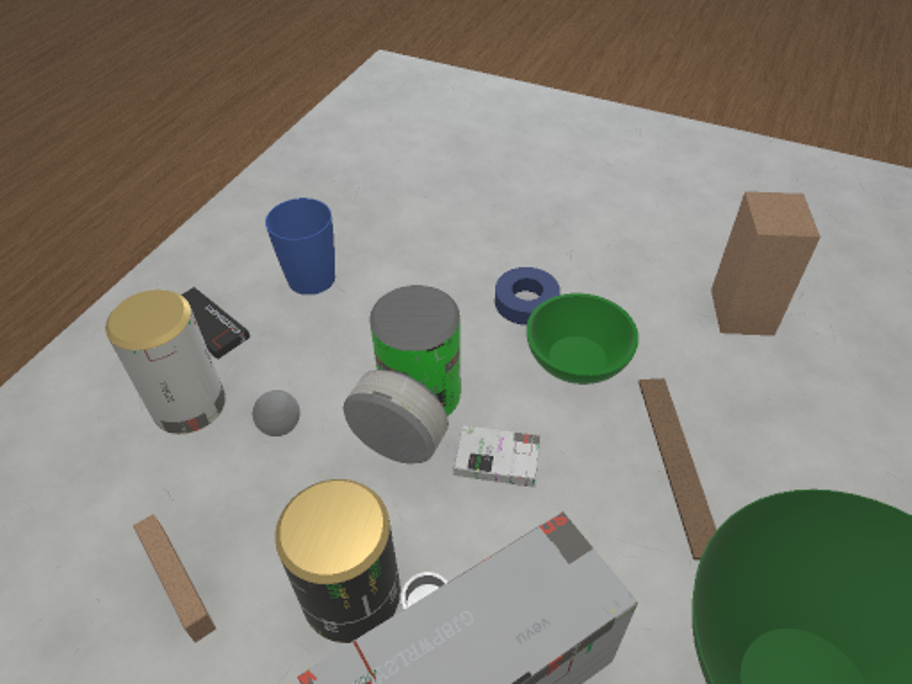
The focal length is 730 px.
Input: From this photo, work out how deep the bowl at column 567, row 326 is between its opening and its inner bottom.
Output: roughly 4 centimetres
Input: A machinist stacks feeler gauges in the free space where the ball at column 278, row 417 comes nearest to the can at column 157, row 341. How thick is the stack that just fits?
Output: roughly 4 centimetres
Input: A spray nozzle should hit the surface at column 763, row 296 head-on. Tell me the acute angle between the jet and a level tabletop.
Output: roughly 0°
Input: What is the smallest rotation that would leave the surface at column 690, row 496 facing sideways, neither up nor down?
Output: roughly 90°
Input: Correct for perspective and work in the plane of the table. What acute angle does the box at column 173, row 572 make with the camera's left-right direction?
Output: roughly 53°
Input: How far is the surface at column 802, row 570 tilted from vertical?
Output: roughly 33°
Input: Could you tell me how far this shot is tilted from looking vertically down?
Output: roughly 42°
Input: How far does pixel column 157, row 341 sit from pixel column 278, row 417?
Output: roughly 12 centimetres
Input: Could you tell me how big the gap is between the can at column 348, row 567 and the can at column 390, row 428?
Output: roughly 8 centimetres
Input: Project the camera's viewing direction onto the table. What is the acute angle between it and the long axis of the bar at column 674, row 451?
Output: roughly 4°
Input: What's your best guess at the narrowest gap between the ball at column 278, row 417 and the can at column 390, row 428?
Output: roughly 5 centimetres
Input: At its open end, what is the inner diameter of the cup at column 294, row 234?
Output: roughly 6 centimetres
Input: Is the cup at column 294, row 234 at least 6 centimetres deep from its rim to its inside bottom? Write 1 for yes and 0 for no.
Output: 1
